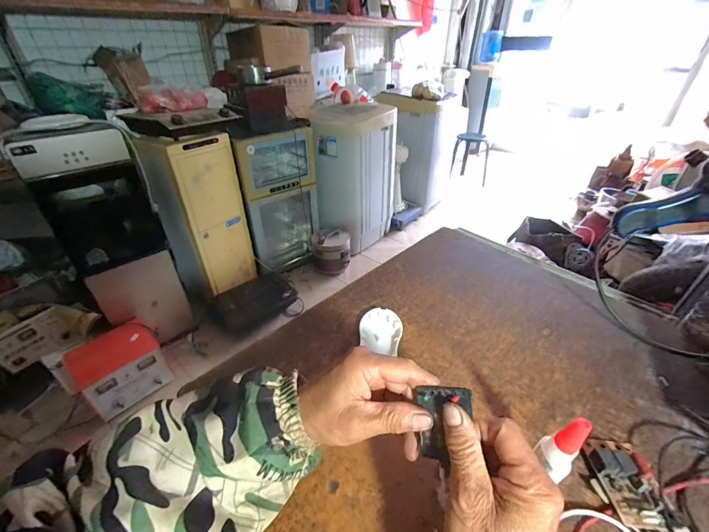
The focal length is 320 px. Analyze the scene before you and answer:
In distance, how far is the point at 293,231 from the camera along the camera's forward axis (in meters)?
2.16

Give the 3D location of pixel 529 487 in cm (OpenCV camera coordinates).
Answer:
(11.3, 14.4, 21.2)

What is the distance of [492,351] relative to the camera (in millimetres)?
454

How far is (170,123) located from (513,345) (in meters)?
1.24

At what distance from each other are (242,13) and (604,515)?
2161 millimetres

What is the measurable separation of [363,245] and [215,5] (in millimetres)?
1437

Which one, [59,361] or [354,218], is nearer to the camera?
[59,361]

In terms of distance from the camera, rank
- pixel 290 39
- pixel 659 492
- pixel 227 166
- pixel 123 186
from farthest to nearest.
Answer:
pixel 290 39, pixel 227 166, pixel 123 186, pixel 659 492

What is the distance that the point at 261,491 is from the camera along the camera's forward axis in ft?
0.93

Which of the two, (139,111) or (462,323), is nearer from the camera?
(462,323)

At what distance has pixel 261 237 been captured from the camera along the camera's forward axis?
5.567ft

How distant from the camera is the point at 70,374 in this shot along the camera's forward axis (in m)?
1.21

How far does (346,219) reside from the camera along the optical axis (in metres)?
1.97

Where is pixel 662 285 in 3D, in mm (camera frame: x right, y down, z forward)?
(1349, 83, 1441)

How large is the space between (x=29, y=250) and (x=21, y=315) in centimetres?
23.0

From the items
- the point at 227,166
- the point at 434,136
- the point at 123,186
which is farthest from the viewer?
the point at 434,136

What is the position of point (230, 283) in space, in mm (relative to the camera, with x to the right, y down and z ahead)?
(-650, 90, 1674)

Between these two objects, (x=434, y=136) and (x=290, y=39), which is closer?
(x=290, y=39)

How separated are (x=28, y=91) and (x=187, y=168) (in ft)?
1.67

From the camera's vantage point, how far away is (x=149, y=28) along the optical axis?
1.34 m

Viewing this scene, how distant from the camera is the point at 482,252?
2.137ft

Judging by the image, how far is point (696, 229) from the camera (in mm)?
1481

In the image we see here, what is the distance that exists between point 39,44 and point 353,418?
4.808 ft
